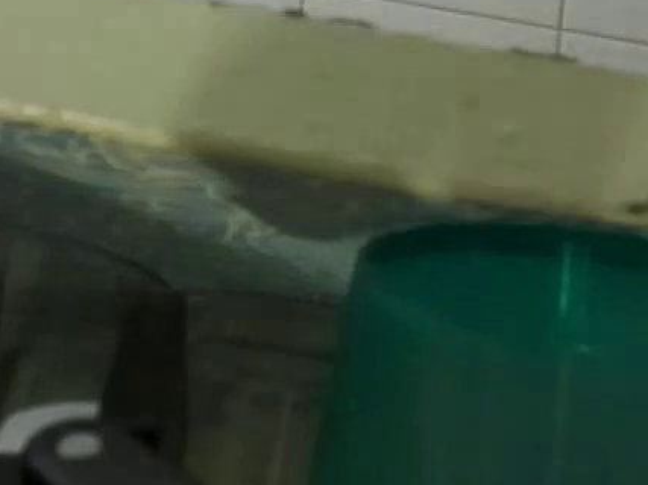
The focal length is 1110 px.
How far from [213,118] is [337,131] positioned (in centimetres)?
1.6

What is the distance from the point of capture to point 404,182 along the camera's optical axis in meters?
0.14

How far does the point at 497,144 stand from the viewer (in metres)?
0.15

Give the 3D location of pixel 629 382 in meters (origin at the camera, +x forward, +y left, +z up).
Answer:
(0.149, -0.040, -0.018)

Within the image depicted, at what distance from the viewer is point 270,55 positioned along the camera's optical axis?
0.476 ft

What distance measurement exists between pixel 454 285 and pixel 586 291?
1.8 centimetres

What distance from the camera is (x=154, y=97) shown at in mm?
142

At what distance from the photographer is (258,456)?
0.825 ft

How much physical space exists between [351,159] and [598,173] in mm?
32

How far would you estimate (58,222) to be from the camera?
19.7 cm

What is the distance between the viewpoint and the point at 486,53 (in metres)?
0.15

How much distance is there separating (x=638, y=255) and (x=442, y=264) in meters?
0.03

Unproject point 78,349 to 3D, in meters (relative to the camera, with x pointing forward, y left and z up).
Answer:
(0.254, 0.057, -0.025)

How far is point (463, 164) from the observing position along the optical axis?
0.14m

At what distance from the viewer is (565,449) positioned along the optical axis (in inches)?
5.77

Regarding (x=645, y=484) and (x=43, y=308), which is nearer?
(x=645, y=484)

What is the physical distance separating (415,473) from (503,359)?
0.02 meters

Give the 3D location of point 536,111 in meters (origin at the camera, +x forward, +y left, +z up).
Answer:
(0.147, -0.028, 0.017)

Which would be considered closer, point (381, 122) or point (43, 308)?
point (381, 122)

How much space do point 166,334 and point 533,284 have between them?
50 mm
